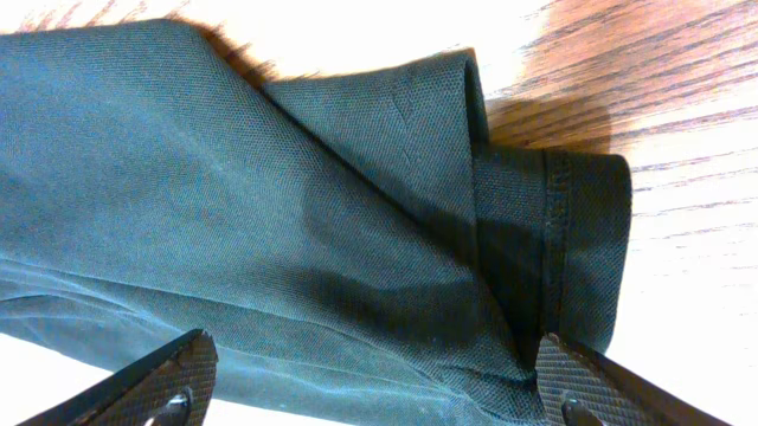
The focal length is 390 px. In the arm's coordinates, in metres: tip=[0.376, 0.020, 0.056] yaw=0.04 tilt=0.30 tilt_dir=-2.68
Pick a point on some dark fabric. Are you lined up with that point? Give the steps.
Dark fabric: at (303, 218)
Spot straight below the gripper: (411, 249)
Error right in the picture ≈ -0.040 m
Error up in the picture ≈ 0.005 m
Picture right, in the arm's axes = (cos(yaw), sin(yaw)) = (cos(0.04), sin(0.04)) = (0.999, 0.040)
Picture up, in the arm's axes = (-sin(yaw), cos(yaw)) = (-0.040, 0.999)
Move = error right × picture right + error up × picture up = -0.040 × (0.999, 0.040) + 0.005 × (-0.040, 0.999) = (-0.040, 0.003) m
Target = tip + move = (0.376, 0.020) + (-0.040, 0.003) = (0.336, 0.023) m
Distance to move = √((-0.040)² + 0.003²) = 0.040 m
Lined up (within 0.02 m)? 0.040 ≥ 0.02, so no
